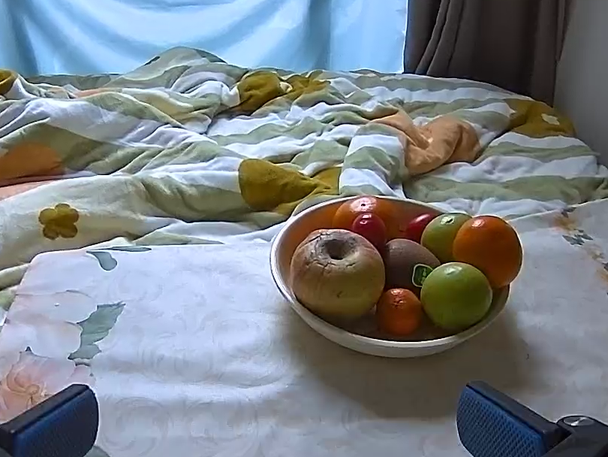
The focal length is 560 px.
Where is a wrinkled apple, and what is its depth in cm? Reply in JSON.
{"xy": [338, 272], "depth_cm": 39.6}
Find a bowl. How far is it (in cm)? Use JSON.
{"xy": [386, 342], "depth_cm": 38.1}
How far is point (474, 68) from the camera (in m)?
1.520
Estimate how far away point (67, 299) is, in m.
0.465
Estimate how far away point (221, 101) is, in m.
1.218
